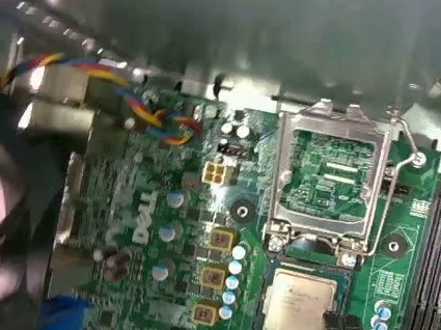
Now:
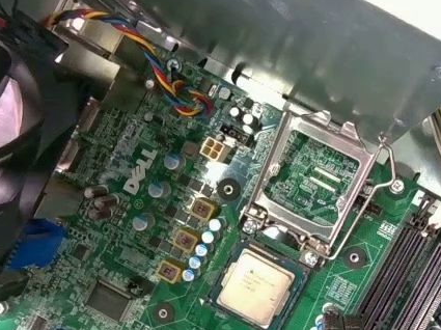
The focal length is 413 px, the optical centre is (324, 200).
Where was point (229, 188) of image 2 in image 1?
[243, 209]
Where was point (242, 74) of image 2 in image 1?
[223, 86]
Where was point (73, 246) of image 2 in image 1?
[97, 315]
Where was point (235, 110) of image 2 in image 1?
[226, 126]
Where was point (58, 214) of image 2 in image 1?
[73, 285]
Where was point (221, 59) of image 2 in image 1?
[197, 77]
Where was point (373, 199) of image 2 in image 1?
[398, 180]
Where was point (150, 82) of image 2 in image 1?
[130, 121]
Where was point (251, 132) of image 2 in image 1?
[250, 144]
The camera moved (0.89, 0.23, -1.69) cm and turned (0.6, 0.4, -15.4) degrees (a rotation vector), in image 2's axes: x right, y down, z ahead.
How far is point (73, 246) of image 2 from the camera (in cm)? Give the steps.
Match in image 1: (97, 315)
Lens distortion: small
With the camera's turn undone = (97, 315) rotated by (-0.6, -0.4, 15.4) degrees = (70, 255)
Shift in y = 255 - 246 = 9 px, too small to triangulate
Estimated depth ≈ 21.9 cm
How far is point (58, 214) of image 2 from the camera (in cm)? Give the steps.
Match in image 1: (73, 285)
Lens distortion: small
With the camera's turn undone = (73, 285) rotated by (-0.6, -0.4, 15.4) degrees = (54, 219)
Shift in y = 219 - 214 = 5 px, too small to triangulate
Estimated depth ≈ 20.3 cm
